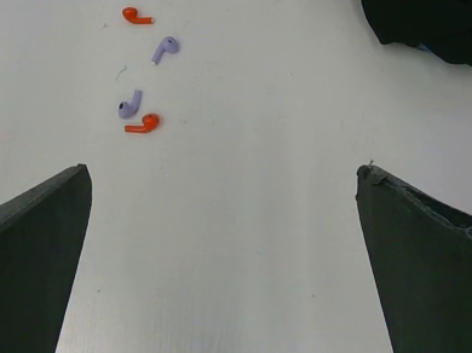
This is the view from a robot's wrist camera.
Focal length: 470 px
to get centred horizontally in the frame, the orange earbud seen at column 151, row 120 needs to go right.
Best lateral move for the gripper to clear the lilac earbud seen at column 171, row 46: right.
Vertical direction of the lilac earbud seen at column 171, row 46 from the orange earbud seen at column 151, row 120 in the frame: up
